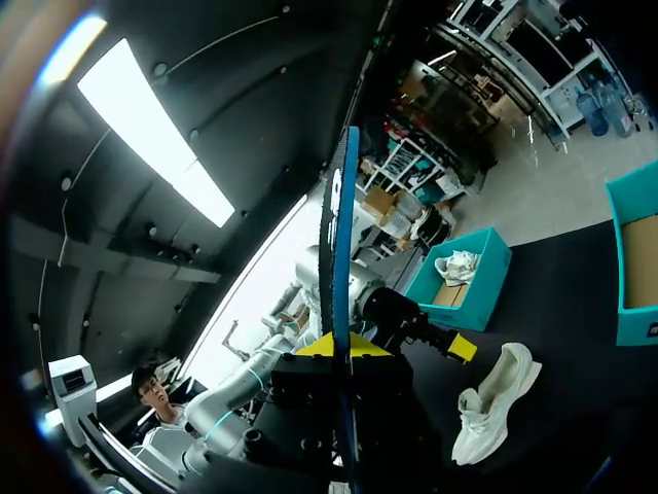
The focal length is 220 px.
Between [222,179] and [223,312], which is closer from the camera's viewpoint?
[222,179]

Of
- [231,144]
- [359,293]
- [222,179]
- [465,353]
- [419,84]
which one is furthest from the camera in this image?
[419,84]

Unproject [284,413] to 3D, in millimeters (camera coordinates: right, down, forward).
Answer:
(-21, 57, 60)

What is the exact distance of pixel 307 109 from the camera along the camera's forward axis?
3555 mm

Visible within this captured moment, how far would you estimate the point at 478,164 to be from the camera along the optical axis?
282.3cm

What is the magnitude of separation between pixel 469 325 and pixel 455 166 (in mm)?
2995

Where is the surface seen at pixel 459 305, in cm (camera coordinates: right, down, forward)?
(42.5, 19.0, 69.8)

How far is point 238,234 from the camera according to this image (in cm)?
466.6

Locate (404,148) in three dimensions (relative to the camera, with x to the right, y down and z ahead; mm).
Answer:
(1008, -1726, 3169)

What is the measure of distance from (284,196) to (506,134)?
16.655 feet

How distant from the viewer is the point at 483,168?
9.296ft

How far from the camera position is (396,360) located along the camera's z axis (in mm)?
81

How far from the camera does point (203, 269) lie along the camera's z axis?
11.910 ft

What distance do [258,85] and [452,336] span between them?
327.4 cm

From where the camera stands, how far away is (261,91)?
2.235m

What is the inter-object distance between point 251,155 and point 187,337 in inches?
176.16

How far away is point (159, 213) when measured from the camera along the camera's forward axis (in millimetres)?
2090

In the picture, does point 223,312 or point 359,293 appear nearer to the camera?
point 359,293

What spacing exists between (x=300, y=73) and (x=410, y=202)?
2.730m

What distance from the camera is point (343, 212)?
92mm

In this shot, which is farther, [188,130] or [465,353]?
[188,130]

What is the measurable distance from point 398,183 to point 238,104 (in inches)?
127.59

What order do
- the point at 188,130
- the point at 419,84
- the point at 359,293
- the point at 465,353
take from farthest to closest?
1. the point at 419,84
2. the point at 188,130
3. the point at 359,293
4. the point at 465,353
